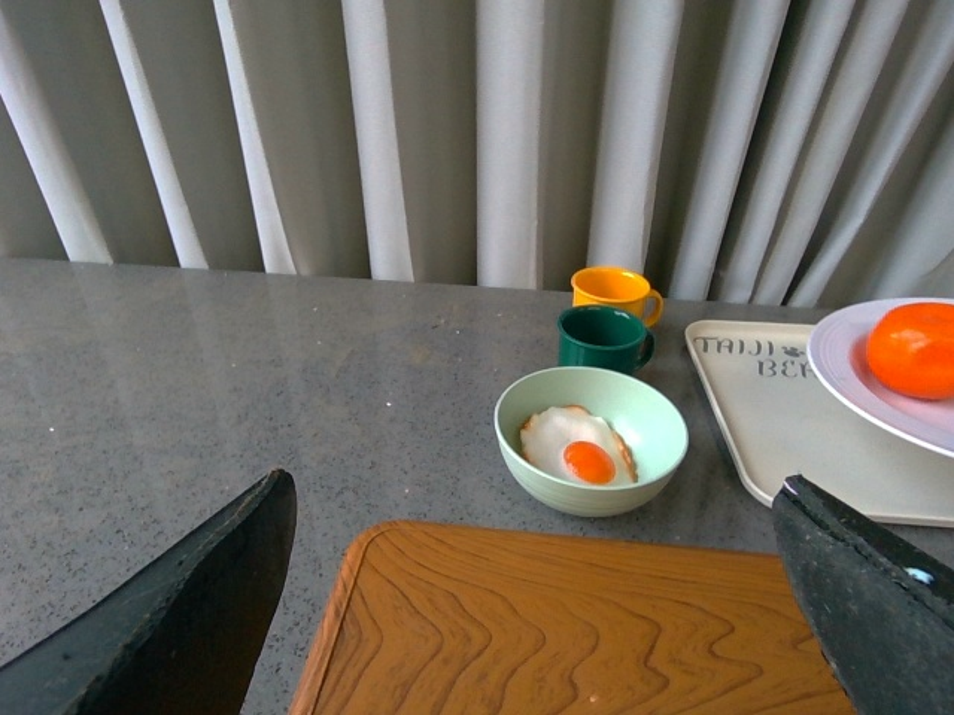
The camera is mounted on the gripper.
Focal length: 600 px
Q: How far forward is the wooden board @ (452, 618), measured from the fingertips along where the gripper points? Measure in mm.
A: Estimated 132 millimeters.
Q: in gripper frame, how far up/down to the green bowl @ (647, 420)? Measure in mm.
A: You'd move 181 millimeters down.
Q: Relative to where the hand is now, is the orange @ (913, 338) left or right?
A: Hmm, right.
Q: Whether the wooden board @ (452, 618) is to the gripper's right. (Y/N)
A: N.
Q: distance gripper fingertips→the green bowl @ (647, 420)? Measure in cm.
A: Roughly 35.2 centimeters.
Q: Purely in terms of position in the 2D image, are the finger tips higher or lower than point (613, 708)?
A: In the 2D image, the finger tips appear higher than point (613, 708).
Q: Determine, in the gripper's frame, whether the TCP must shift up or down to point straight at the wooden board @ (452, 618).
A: Shift down.
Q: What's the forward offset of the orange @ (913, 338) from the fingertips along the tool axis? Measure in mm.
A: About 302 millimeters along the axis.
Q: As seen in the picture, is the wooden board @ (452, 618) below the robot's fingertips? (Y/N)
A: Y.
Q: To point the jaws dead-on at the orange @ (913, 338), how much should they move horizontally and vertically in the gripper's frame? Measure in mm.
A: It's 309 millimeters right and 127 millimeters down.
